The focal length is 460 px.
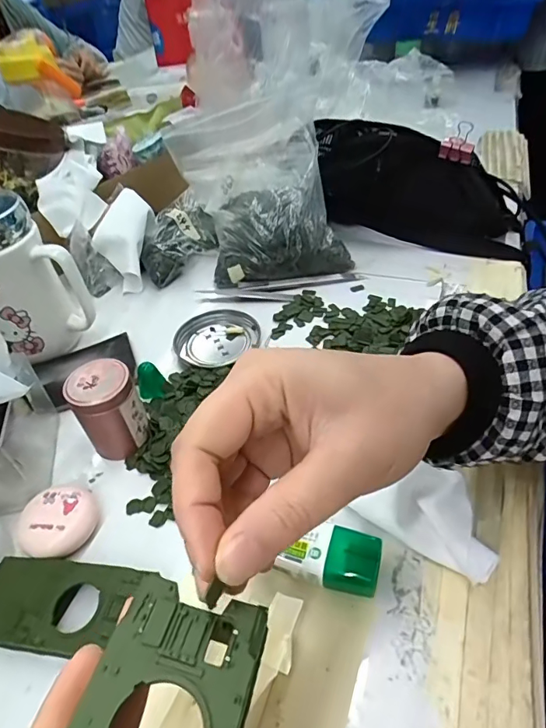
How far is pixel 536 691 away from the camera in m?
0.23

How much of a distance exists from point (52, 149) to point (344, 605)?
21.40 inches

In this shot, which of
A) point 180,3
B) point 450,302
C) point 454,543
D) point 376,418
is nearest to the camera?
point 376,418

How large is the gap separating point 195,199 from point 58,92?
0.49 m

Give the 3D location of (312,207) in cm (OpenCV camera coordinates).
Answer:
(4.0, -15.9, 46.7)

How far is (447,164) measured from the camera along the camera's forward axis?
49.4cm

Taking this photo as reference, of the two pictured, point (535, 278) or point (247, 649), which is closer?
point (247, 649)

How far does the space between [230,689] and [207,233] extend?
18.22 inches

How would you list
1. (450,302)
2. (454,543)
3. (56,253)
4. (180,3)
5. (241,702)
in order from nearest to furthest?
(241,702) → (450,302) → (454,543) → (56,253) → (180,3)

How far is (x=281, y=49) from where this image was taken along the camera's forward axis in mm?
978

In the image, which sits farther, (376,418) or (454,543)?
(454,543)

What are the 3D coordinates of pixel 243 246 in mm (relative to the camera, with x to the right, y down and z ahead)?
(-30, -122, 475)

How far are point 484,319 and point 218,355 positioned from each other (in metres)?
0.26

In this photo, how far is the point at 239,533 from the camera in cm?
14.8

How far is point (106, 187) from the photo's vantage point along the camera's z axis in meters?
0.53

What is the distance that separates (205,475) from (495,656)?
0.643ft

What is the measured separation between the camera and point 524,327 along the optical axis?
0.687 feet

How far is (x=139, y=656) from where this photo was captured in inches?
5.48

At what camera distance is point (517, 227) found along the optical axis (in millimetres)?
527

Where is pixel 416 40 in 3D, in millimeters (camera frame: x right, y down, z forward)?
(305, -686, 976)

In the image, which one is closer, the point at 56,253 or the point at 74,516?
the point at 74,516

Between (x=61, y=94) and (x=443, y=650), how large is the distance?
0.96 metres

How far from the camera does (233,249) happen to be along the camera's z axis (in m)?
0.48
